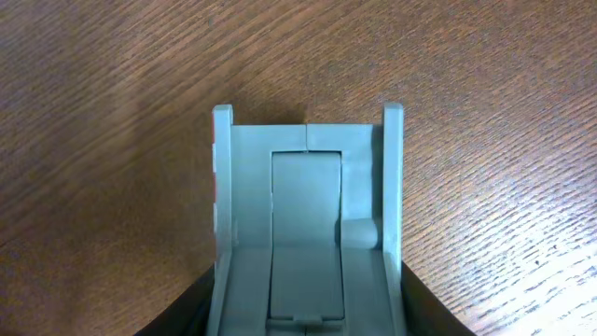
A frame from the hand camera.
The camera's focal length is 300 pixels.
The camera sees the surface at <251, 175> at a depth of 7.9 centimetres.
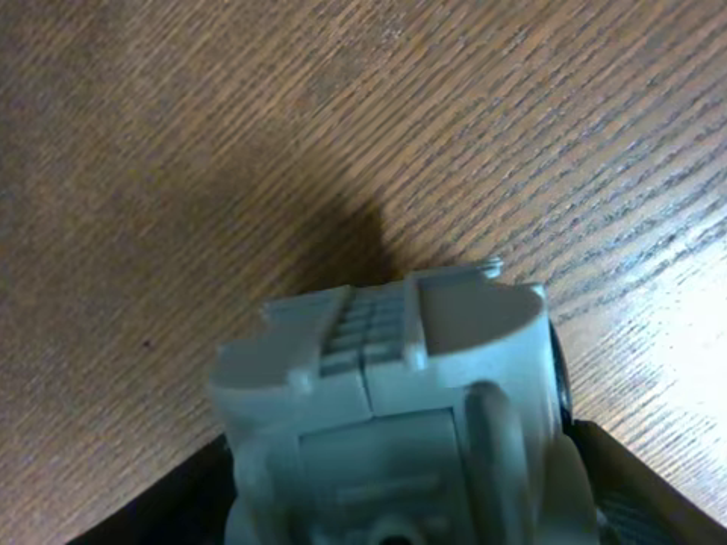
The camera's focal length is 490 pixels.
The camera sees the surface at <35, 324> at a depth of 13.0 centimetres.
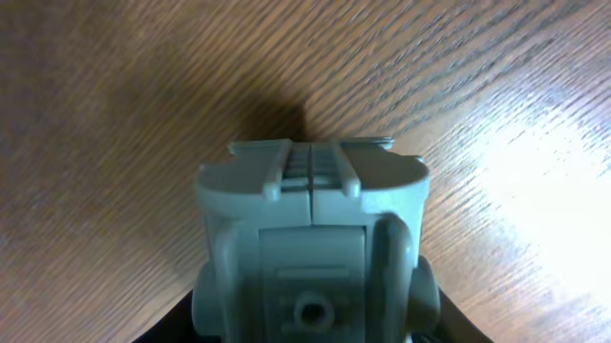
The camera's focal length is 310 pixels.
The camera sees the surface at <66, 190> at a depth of 12.4 centimetres.
